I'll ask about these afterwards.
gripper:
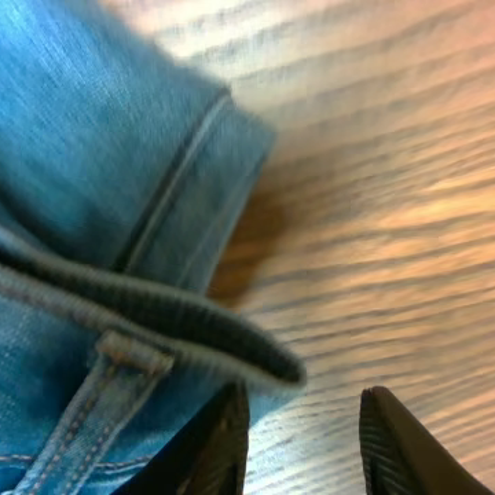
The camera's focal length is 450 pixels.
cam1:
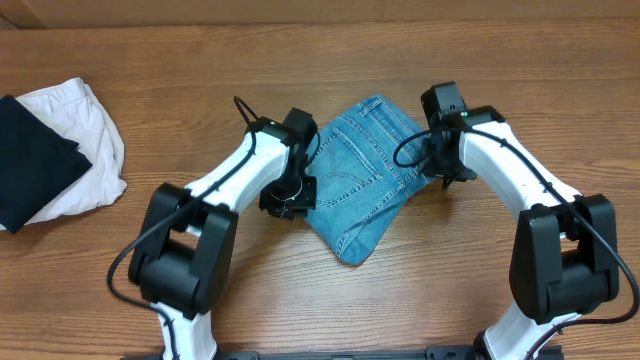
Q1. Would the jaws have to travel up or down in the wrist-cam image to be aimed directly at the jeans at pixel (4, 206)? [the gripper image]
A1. up

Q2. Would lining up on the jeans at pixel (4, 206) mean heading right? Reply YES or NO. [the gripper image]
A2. NO

